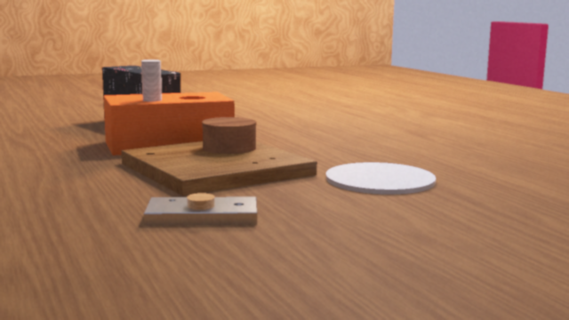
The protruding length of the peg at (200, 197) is 0.6 centimetres.
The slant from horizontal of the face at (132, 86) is 90 degrees.
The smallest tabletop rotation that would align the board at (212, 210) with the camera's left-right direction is 3 degrees.
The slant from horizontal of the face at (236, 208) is 2 degrees.
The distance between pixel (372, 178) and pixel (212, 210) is 15.8 centimetres.
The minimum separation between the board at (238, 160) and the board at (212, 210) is 3.2 centimetres.
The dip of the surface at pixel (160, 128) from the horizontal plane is 90 degrees.
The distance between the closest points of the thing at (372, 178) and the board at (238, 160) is 0.9 centimetres.
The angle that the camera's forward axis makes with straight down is 77 degrees.
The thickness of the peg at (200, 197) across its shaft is 1.8 centimetres.
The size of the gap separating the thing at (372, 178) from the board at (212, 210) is 8.5 centimetres.
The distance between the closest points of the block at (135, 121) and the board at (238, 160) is 0.7 centimetres.
